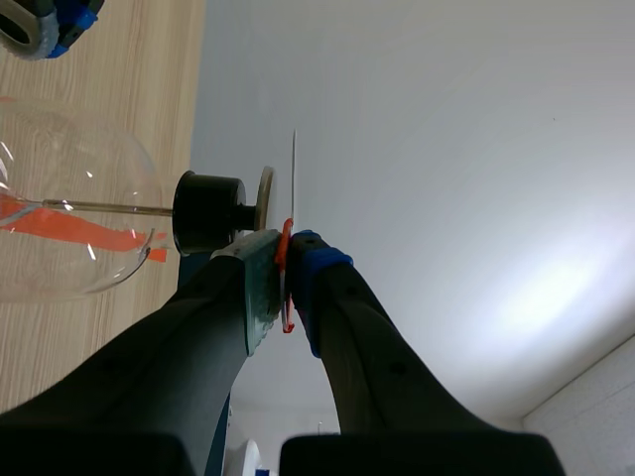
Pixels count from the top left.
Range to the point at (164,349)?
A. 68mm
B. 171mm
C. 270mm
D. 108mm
A
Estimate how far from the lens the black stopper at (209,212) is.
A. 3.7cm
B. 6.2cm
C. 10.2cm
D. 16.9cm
D
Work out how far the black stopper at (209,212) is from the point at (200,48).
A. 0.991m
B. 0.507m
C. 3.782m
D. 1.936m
B
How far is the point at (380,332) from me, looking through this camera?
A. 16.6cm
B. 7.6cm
B
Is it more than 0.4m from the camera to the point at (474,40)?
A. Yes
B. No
A
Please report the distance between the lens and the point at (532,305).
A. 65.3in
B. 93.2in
A
